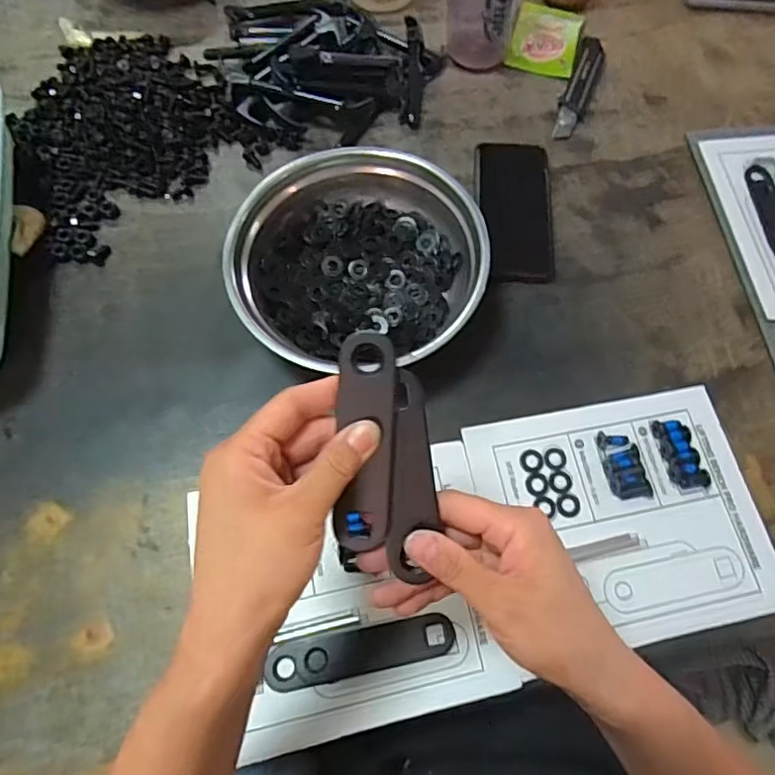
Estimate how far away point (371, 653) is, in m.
0.41
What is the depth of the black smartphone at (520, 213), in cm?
57.2
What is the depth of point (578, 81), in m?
0.64
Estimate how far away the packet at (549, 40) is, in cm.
68.2
